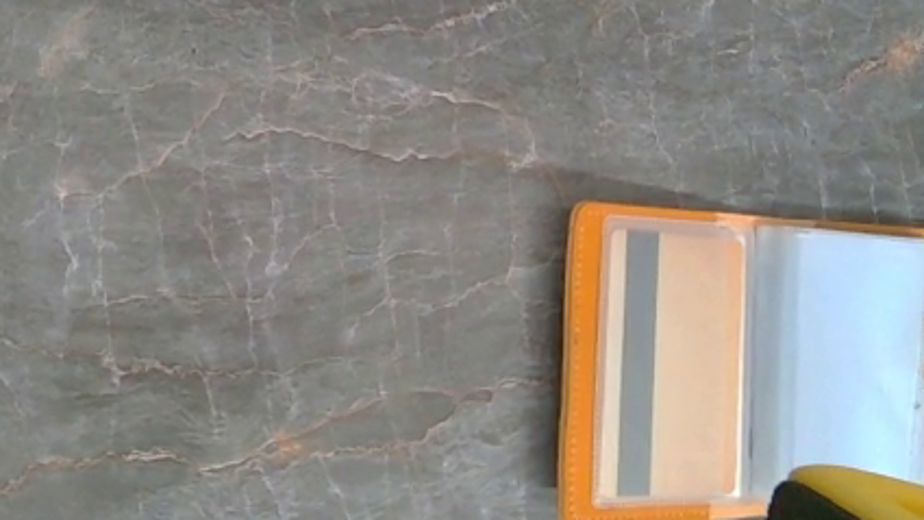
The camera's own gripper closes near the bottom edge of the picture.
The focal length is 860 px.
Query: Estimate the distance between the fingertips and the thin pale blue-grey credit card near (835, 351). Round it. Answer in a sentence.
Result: From the fingertips, the distance to the thin pale blue-grey credit card near (835, 351) comes to 26 cm.
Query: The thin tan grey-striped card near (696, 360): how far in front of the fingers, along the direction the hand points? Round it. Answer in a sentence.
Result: The fingertips would draw even with the thin tan grey-striped card near (696, 360) after a forward move of 16 cm.
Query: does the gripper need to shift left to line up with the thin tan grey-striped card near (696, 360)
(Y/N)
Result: N
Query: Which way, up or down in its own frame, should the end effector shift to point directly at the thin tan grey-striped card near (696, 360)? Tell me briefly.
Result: It's down.
